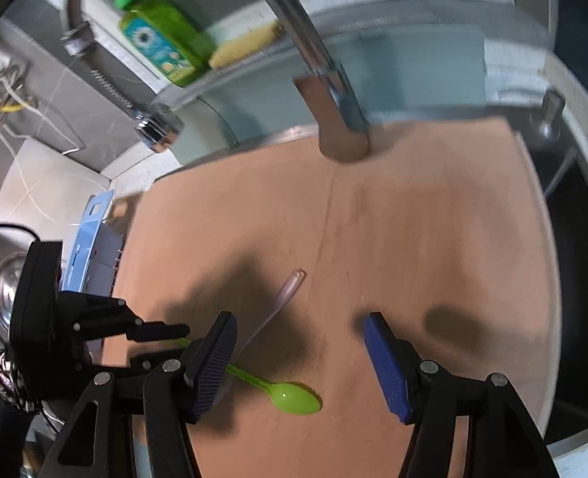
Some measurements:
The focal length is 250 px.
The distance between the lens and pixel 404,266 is 6.6 inches.
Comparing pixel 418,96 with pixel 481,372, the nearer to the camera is pixel 481,372.
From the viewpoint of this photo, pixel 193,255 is 10.7 inches away.
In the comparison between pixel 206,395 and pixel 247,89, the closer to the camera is pixel 206,395.
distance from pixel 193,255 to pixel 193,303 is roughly 2.2 inches
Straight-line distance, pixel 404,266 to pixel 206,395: 5.9 inches.
